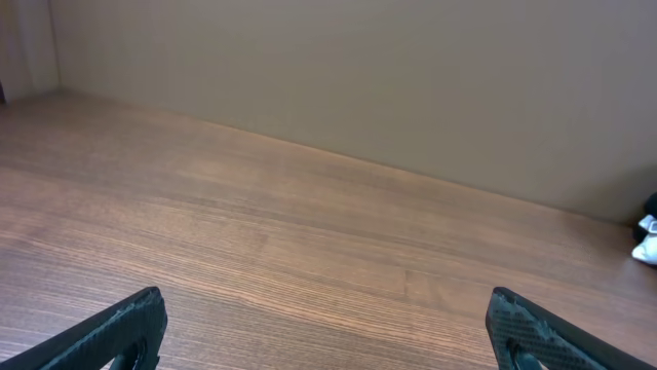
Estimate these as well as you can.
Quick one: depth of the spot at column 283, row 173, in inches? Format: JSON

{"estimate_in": 20.3}

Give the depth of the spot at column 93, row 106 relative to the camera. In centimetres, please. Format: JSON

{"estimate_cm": 57.1}

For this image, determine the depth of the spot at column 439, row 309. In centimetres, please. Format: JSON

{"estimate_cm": 34.2}

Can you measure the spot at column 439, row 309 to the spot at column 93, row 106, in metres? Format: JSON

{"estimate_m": 0.628}

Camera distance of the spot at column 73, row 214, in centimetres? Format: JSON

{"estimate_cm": 34.0}

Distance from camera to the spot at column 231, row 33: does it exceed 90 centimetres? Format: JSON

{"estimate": false}

